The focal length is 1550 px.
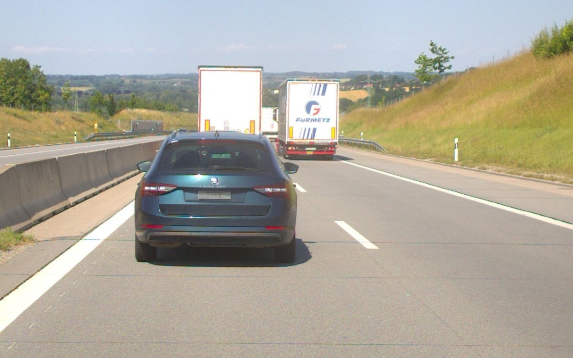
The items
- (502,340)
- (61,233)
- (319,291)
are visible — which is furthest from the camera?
(61,233)

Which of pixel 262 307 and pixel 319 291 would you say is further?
pixel 319 291

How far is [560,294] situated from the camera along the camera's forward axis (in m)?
14.6

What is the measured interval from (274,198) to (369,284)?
1249 millimetres

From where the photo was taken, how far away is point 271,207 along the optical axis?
15224 mm

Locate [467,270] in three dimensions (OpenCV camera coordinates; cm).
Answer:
(196, 98, 1696)

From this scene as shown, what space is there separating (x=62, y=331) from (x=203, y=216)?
3.83 metres

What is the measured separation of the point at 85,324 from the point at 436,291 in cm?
413

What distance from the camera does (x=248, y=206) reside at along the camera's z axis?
594 inches

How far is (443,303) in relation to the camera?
44.7 ft

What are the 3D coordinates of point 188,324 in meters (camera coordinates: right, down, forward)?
(-0.76, 1.12, 12.03)

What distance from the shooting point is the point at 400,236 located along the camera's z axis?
22.2 m

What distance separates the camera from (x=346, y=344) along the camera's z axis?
11.1 metres

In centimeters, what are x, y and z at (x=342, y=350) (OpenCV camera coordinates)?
(38, 116, 1060)

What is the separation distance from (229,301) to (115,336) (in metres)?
2.62

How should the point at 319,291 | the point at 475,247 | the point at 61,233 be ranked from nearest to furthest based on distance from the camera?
1. the point at 319,291
2. the point at 475,247
3. the point at 61,233

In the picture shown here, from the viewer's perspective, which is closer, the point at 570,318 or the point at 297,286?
the point at 570,318

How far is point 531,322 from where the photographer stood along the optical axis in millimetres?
12366

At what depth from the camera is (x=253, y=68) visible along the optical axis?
60978mm

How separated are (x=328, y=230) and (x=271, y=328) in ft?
37.5

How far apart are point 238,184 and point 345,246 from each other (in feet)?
17.1

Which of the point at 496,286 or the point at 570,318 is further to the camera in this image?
the point at 496,286

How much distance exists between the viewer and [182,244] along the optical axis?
15.1 meters
